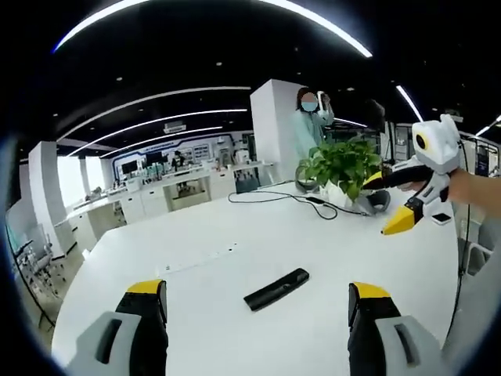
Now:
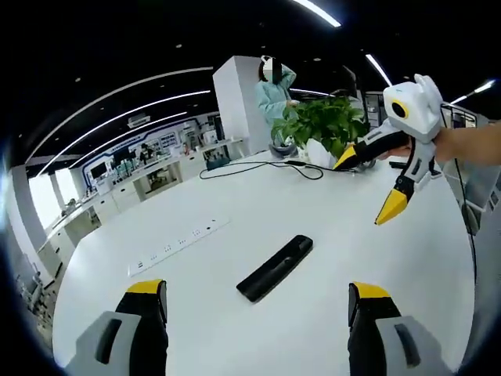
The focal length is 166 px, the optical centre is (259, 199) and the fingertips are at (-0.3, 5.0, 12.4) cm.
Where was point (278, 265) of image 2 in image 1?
[277, 288]
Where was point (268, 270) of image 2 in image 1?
[269, 290]
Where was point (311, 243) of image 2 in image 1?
[307, 276]
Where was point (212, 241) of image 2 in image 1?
[226, 262]
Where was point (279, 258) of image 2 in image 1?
[278, 284]
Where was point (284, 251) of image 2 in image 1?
[284, 280]
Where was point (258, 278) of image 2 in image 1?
[261, 294]
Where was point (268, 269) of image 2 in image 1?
[269, 290]
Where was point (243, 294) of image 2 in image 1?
[248, 305]
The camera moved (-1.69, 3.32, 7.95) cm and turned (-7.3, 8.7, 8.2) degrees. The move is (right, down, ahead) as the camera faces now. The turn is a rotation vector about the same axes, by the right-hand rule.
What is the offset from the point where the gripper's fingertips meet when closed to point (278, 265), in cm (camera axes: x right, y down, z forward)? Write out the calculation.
Match in image 1: (277, 288)
Lens distortion: too large to triangulate
Depth by eye ≈ 24.0 cm
Right of the camera ≈ 2.9 cm
Down from the camera ≈ 10.0 cm
Offset = (right, down, depth) − fingertips = (2.9, 10.0, 24.0) − (-0.3, 5.0, 12.4) = (3.2, 5.0, 11.6) cm
Would the fingertips close on that exact spot? no
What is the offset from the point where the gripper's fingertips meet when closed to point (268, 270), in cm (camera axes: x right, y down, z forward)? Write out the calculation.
Match in image 1: (269, 290)
Lens distortion: too large to triangulate
Depth by eye ≈ 23.4 cm
Right of the camera ≈ 1.3 cm
Down from the camera ≈ 10.7 cm
Offset = (right, down, depth) − fingertips = (1.3, 10.7, 23.4) − (-0.3, 5.0, 12.4) = (1.6, 5.7, 11.0) cm
Would the fingertips close on that exact spot? no
